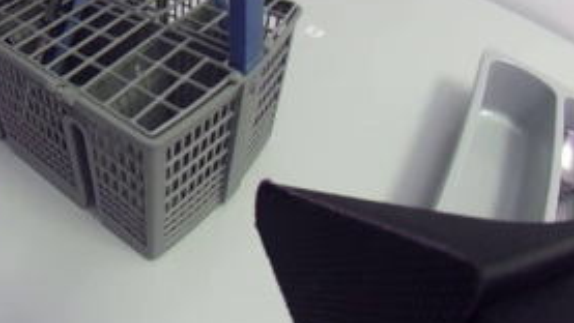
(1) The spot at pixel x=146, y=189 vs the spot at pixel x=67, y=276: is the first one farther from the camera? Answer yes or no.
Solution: No.
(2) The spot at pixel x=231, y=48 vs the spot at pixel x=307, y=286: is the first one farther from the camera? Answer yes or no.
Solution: Yes.
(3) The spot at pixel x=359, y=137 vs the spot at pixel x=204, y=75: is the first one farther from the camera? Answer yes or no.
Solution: Yes.
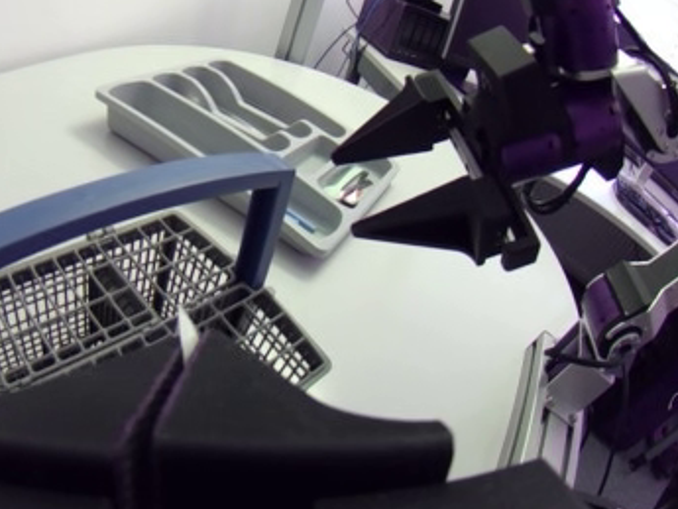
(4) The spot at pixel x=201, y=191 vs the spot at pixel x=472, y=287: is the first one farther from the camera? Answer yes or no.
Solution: No.
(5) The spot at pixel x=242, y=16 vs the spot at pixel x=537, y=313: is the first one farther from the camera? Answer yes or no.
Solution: Yes.
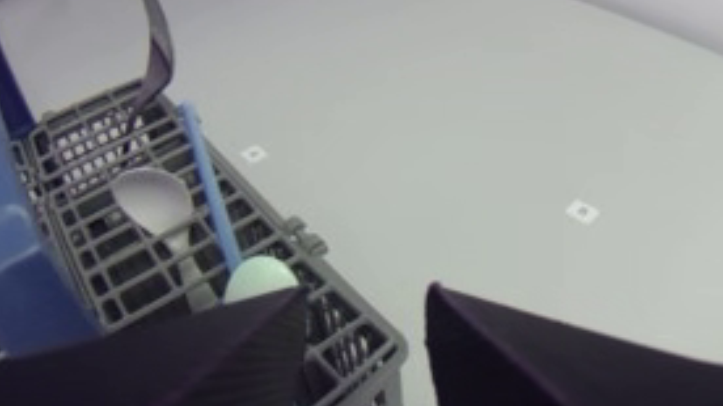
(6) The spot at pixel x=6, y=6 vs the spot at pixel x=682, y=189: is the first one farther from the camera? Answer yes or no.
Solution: Yes.
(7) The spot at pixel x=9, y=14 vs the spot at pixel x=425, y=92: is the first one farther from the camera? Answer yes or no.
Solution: Yes.
